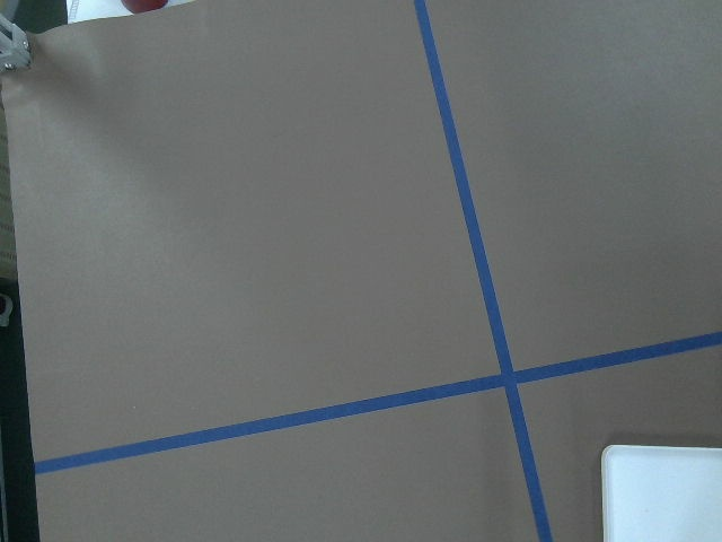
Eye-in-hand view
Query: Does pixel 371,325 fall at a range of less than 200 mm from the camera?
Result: No
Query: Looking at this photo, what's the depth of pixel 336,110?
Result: Approximately 481 mm
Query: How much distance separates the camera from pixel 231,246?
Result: Approximately 463 mm
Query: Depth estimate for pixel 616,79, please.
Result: Approximately 470 mm
